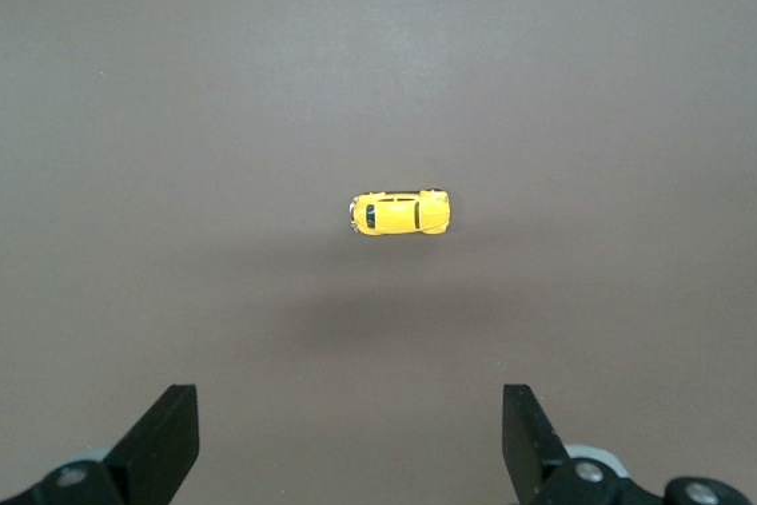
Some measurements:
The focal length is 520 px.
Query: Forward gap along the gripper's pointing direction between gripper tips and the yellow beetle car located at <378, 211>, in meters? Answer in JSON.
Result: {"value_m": 0.394}
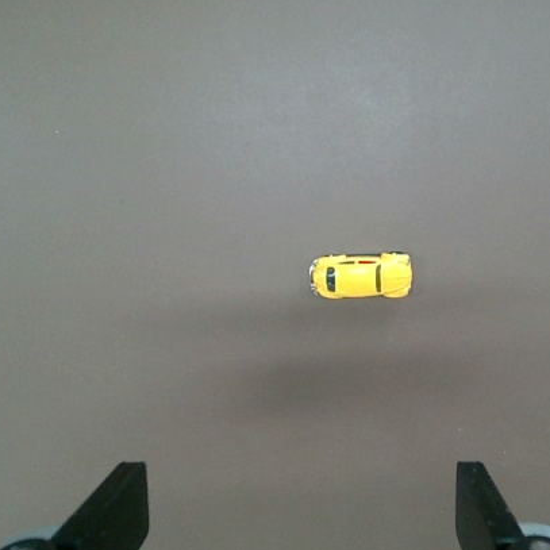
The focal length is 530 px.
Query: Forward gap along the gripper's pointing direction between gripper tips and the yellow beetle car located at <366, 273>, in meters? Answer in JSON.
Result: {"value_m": 0.387}
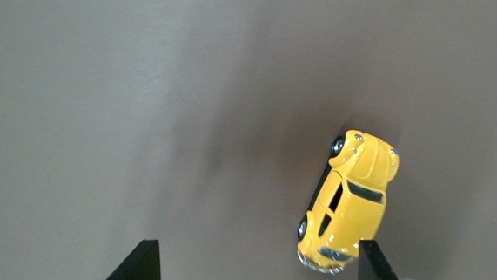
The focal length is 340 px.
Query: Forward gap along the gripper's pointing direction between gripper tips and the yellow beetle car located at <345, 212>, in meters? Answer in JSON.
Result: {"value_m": 0.068}
